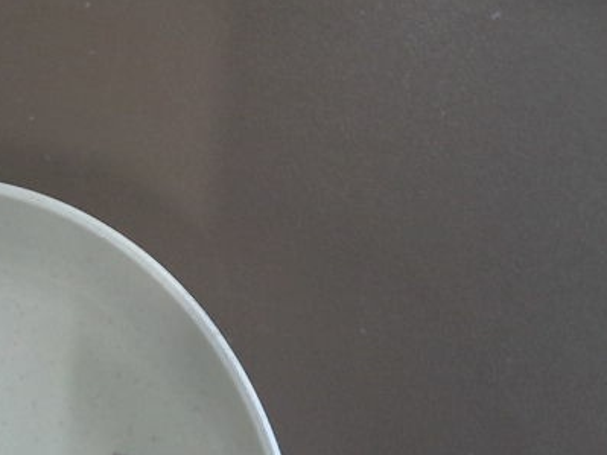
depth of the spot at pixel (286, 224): 18.9 centimetres
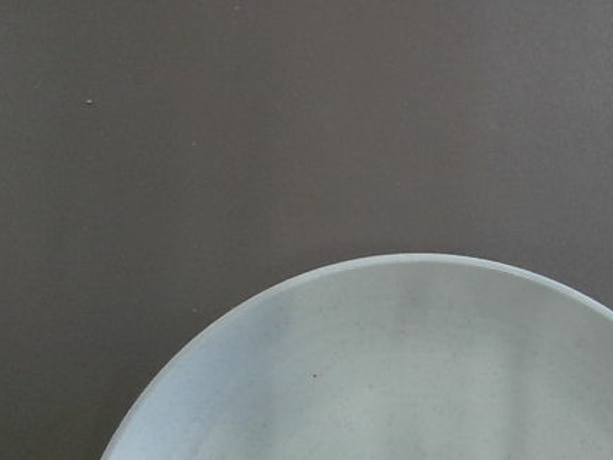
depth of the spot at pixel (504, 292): 20.5 centimetres
